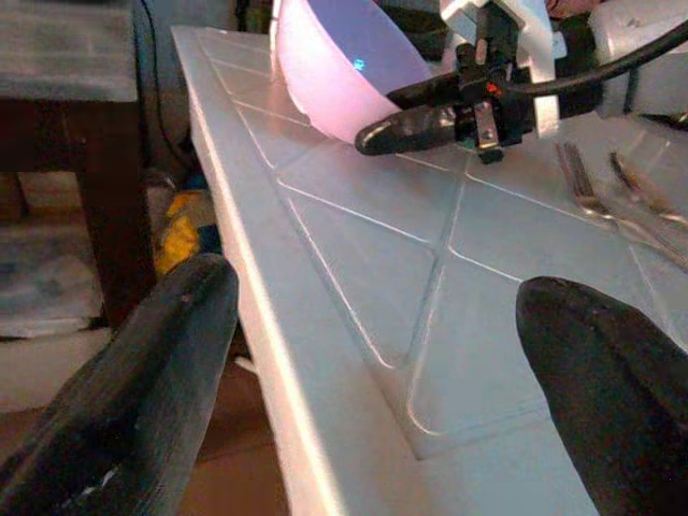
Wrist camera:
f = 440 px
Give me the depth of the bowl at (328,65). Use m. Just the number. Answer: 0.246
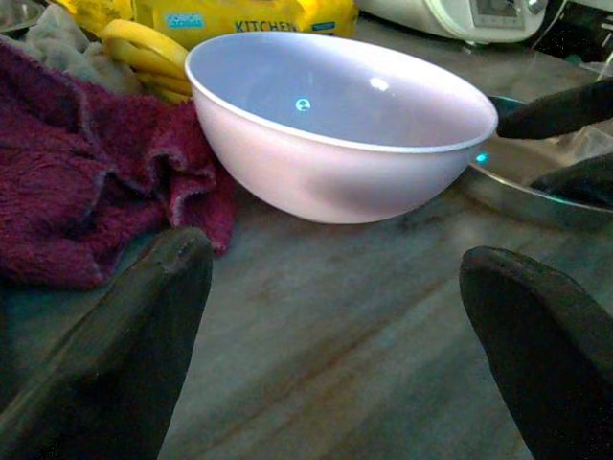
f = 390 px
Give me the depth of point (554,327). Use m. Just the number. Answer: 0.066
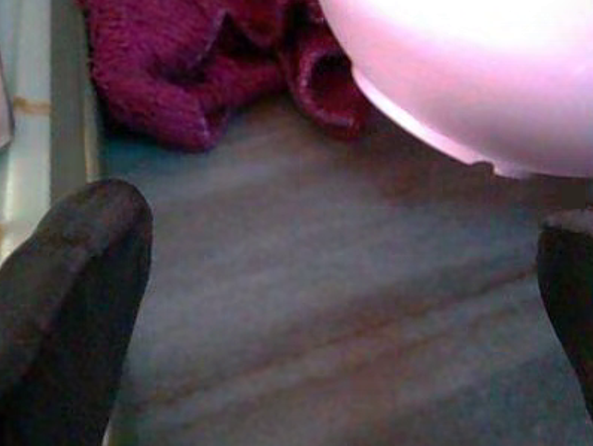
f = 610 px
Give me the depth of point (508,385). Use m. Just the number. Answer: 0.134
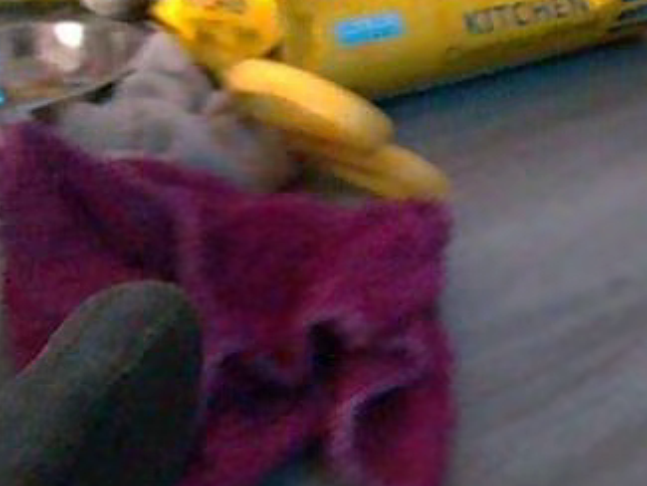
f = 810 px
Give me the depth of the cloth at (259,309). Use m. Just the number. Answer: 0.190
